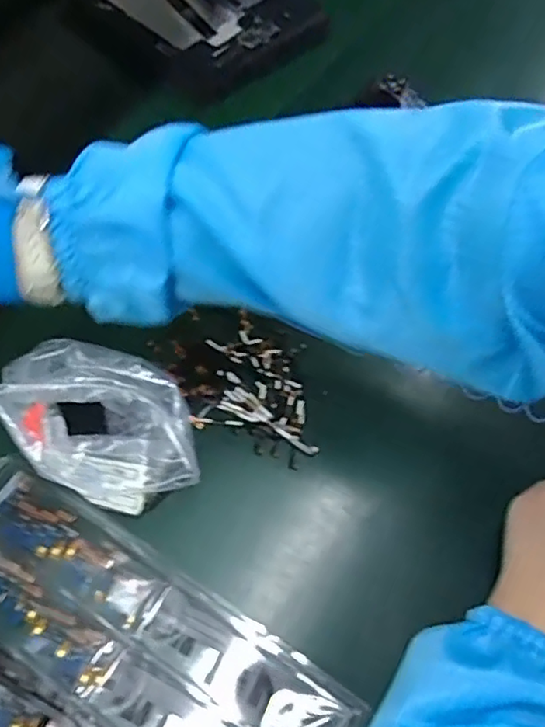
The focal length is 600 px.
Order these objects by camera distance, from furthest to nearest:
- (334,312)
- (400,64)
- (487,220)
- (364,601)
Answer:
1. (400,64)
2. (364,601)
3. (334,312)
4. (487,220)

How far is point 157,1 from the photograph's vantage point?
61.4cm

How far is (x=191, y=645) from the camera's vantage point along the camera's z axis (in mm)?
332

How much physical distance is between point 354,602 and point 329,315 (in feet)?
0.559

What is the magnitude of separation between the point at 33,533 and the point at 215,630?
0.131 meters

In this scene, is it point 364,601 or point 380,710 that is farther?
point 364,601

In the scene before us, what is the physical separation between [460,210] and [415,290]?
3.9 centimetres

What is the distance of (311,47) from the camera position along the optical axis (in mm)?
606

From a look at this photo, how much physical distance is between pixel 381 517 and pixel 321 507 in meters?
0.038

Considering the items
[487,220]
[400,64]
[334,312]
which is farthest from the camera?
[400,64]

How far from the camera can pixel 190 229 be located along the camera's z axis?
11.98 inches

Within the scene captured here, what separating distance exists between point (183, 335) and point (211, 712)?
25.3cm

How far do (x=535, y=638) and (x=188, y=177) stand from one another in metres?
0.291

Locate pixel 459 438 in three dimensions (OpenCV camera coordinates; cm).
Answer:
(12.4, 5.6, 41.2)

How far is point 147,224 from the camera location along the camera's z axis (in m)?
0.304

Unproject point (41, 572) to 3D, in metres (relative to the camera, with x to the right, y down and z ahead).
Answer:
(-0.144, 0.133, 0.352)

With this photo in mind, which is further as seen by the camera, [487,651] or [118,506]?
[118,506]

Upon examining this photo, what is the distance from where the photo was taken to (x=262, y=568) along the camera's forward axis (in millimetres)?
359

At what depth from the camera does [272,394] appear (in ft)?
1.382

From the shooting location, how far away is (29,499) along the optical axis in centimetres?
37.5

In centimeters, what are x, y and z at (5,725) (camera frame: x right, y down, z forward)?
(-14.9, 20.3, 30.4)

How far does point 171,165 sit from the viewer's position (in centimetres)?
30.7
